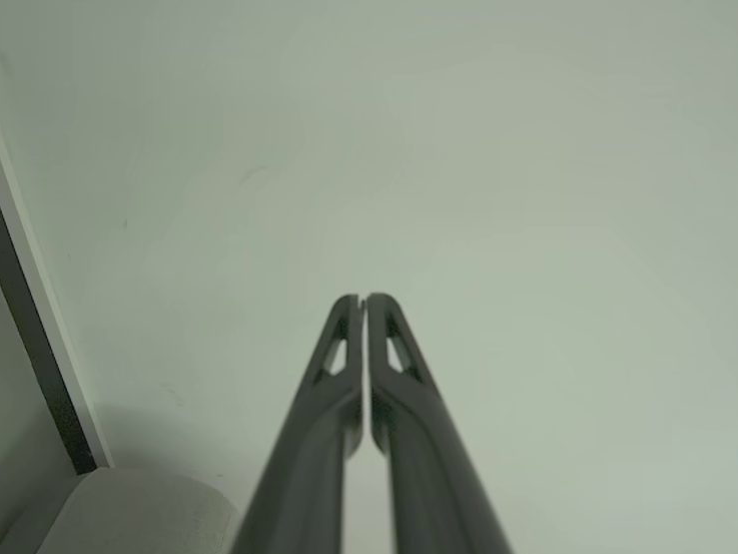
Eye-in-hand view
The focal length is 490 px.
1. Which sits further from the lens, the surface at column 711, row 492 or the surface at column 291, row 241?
surface at column 711, row 492
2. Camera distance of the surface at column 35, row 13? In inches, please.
20.1
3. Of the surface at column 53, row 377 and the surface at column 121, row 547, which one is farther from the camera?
surface at column 53, row 377
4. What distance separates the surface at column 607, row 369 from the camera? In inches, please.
30.0
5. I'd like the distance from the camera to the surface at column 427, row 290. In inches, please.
27.0
